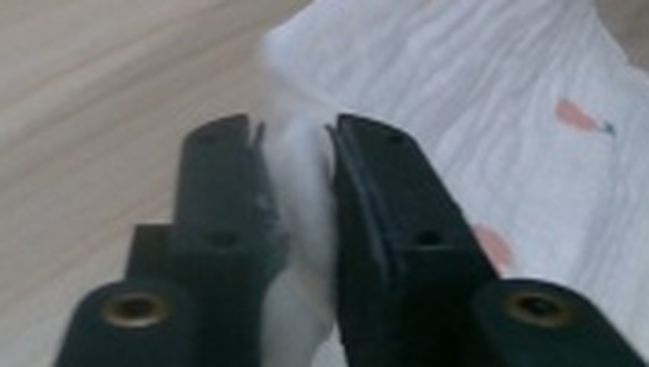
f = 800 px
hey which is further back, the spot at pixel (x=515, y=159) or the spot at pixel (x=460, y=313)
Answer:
The spot at pixel (x=515, y=159) is the more distant one.
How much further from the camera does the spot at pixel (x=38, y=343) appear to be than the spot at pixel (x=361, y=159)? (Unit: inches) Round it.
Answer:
By about 3 inches.
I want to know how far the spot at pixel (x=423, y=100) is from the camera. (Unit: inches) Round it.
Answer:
9 inches, roughly.
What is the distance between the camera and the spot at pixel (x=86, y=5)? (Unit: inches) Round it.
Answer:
Approximately 10 inches.
